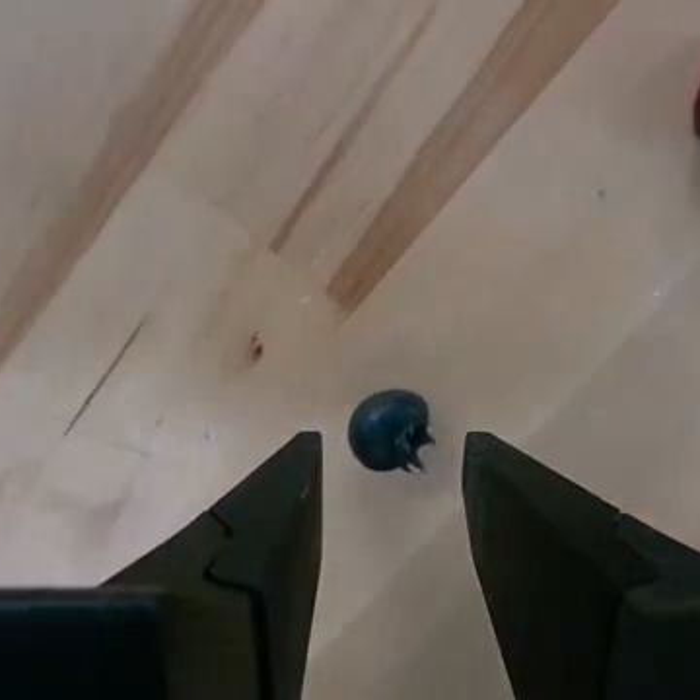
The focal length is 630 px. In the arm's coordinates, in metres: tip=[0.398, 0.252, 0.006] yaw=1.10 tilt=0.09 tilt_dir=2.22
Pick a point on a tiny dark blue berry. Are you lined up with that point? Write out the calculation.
Tiny dark blue berry: pixel (389, 428)
Where the gripper would land: (402, 456)
Error right in the image ~ -0.002 m
Error up in the image ~ 0.006 m
Image right, in the arm's axes = (cos(yaw), sin(yaw)) = (cos(1.10), sin(1.10)) = (0.454, 0.891)
Image up, in the arm's axes = (-sin(yaw), cos(yaw)) = (-0.891, 0.454)
Move = error right * image right + error up * image up = -0.002 * (0.454, 0.891) + 0.006 * (-0.891, 0.454) = (-0.006, 0.001) m
Goal = tip + move = (0.398, 0.252) + (-0.006, 0.001) = (0.392, 0.253) m
Length of the move = sqrt((-0.006)**2 + 0.001**2) = 0.006 m
Lined up (within 0.02 m)? 0.006 < 0.02, so yes
